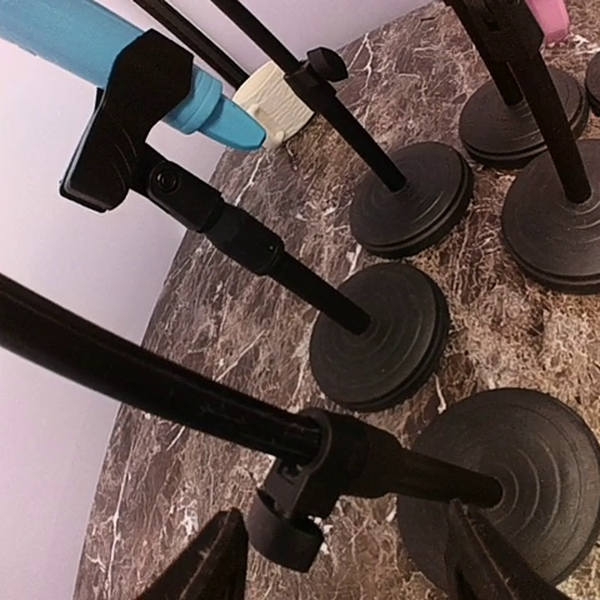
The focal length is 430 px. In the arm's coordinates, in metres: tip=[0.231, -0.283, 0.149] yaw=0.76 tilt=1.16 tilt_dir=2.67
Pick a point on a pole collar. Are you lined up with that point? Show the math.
Pole collar: pixel (306, 488)
Where the gripper would land if lowered straight down: (502, 536)
Gap right in the image ≈ -0.009 m
Gap up in the image ≈ 0.011 m
Image right, in the arm's axes = (cos(yaw), sin(yaw)) = (cos(0.76), sin(0.76)) = (0.725, 0.689)
Image up, in the arm's axes = (-sin(yaw), cos(yaw)) = (-0.689, 0.725)
Move = gap right · image right + gap up · image up = -0.009 · (0.725, 0.689) + 0.011 · (-0.689, 0.725) = (-0.014, 0.002) m
Goal = tip + move = (0.231, -0.283) + (-0.014, 0.002) = (0.217, -0.281) m
Distance to move = √((-0.014)² + 0.002²) = 0.014 m
Lined up (within 0.02 m)? 0.014 < 0.02, so yes
